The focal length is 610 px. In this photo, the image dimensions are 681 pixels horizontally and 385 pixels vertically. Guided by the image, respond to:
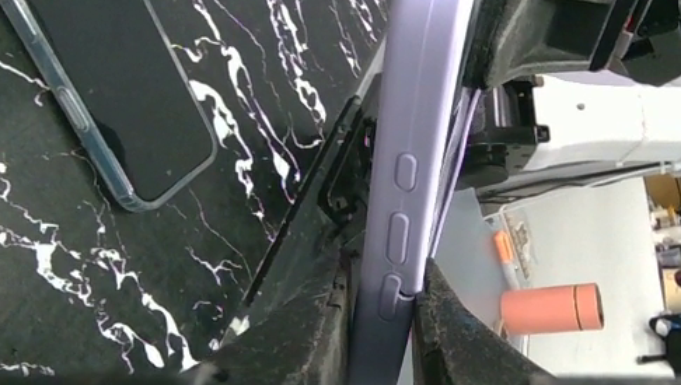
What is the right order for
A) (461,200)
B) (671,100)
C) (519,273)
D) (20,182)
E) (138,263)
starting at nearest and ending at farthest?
(20,182), (138,263), (671,100), (461,200), (519,273)

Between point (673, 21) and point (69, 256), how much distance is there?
0.982 feet

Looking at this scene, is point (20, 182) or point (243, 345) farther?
point (20, 182)

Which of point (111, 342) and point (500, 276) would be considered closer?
point (111, 342)

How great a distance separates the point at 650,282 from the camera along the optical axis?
2.82 m

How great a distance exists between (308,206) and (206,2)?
15.6cm

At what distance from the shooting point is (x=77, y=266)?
0.27 m

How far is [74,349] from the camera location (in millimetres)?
261

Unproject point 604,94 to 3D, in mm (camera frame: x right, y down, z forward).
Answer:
(206, -76, 455)

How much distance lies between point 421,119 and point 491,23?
0.07 meters

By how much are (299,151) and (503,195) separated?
0.44m

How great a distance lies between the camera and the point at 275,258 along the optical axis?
1.313 feet

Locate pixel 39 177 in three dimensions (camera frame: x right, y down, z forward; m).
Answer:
(-0.124, -0.006, 0.261)

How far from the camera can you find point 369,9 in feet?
1.99

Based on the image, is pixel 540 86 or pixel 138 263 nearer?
pixel 138 263

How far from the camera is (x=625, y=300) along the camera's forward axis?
2758 mm

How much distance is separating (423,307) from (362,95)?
0.47 m

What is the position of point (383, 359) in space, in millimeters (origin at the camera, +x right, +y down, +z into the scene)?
(8, 31, 112)

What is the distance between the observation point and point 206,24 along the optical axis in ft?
1.24

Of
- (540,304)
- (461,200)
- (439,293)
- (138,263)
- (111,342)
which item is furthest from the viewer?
(540,304)

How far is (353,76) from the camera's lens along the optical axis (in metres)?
0.55

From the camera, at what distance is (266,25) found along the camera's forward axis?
0.43m

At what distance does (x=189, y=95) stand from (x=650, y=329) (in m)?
2.93
